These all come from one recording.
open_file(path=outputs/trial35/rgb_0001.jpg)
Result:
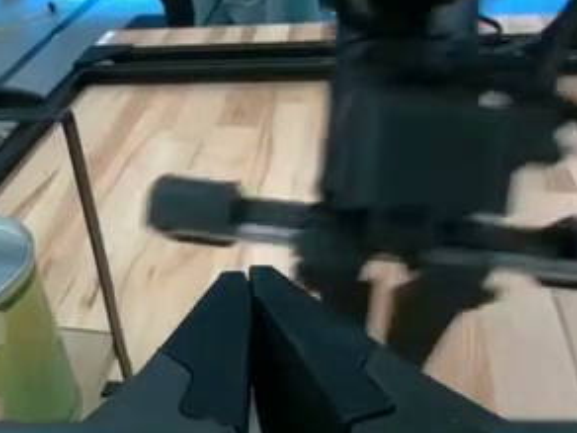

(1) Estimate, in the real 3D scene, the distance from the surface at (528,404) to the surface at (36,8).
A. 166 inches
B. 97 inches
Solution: A
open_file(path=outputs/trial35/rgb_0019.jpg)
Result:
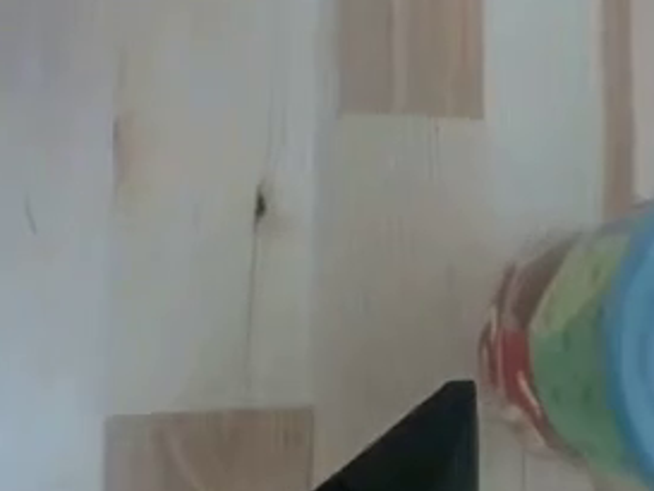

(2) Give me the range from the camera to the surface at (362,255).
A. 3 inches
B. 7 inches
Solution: B
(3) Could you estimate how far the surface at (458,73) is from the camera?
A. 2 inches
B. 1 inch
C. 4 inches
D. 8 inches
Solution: D
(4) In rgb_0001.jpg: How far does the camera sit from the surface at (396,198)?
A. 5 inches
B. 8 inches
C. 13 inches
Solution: B
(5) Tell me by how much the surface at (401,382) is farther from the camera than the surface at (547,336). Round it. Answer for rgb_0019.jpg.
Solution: 2 inches.
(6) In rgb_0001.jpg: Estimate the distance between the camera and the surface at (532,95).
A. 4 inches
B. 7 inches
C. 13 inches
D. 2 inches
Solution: B
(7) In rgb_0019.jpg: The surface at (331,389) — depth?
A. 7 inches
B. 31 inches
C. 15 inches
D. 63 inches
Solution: A
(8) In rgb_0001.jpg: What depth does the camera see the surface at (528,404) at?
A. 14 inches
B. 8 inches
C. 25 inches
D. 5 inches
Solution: A
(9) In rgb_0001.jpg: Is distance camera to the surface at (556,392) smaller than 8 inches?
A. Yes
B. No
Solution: B
